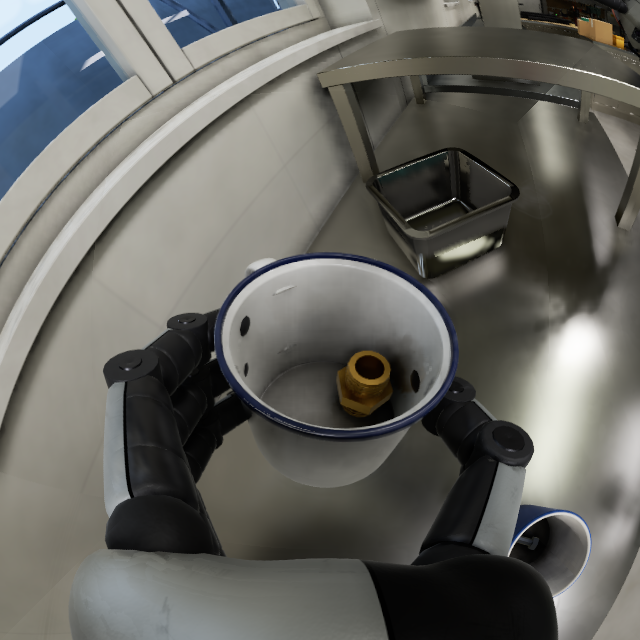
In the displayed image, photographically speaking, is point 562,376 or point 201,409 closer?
point 201,409

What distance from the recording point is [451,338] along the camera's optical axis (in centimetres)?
9.9

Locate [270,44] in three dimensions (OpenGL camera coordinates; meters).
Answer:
(-0.105, 0.584, -0.417)

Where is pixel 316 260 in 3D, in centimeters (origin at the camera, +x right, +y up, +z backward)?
(-0.2, 2.7, -13.3)

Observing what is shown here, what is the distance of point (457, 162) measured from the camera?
14.99 inches

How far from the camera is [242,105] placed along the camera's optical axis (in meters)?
0.308

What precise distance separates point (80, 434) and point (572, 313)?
62.2 centimetres

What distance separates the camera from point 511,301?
326 millimetres

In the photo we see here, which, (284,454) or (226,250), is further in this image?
(226,250)

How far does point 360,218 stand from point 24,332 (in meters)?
0.515

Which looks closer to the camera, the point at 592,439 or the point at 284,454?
the point at 284,454

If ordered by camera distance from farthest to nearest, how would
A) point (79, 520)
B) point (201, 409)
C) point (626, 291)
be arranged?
point (626, 291), point (79, 520), point (201, 409)

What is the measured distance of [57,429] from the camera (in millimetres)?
212

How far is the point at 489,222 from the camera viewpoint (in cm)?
31.7

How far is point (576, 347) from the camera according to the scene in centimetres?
26.1

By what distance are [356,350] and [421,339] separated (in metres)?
0.054

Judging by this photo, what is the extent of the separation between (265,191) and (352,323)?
31.8cm

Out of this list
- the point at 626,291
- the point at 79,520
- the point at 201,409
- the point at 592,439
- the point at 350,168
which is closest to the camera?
the point at 201,409

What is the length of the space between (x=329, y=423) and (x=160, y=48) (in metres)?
0.541

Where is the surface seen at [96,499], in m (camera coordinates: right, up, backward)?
(-0.296, -0.238, -0.254)

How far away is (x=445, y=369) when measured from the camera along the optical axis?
0.092 metres

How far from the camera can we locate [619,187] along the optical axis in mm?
319

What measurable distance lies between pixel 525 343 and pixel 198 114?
465mm
